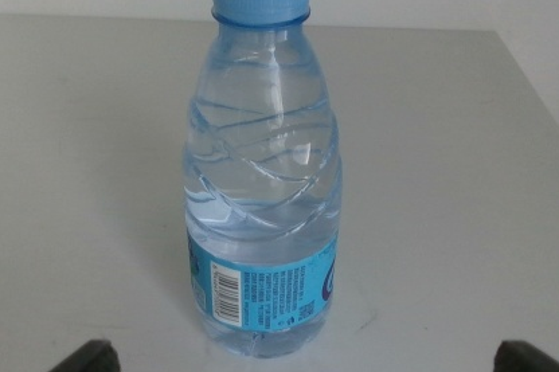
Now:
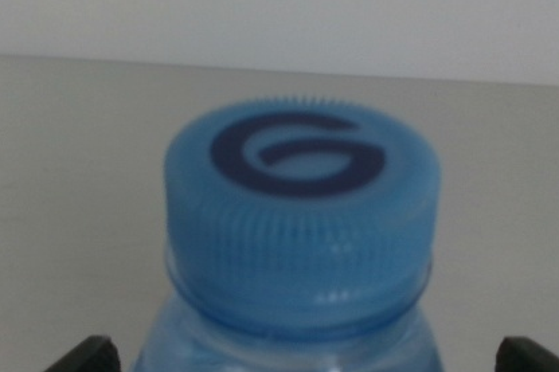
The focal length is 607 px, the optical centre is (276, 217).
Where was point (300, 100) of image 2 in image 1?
hidden
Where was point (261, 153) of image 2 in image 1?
hidden
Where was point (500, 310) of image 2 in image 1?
[436, 167]
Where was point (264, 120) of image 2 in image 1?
hidden
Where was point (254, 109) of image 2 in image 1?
hidden
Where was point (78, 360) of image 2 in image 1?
on the gripper
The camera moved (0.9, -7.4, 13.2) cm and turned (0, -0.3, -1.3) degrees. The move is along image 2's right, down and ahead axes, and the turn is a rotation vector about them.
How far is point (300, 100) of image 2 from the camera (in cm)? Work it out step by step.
In image 1: hidden, so can't triangulate
Depth by eye ~ 43.2 cm
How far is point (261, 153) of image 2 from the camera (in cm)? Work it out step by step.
In image 1: hidden, so can't triangulate
Depth by eye ~ 37.4 cm
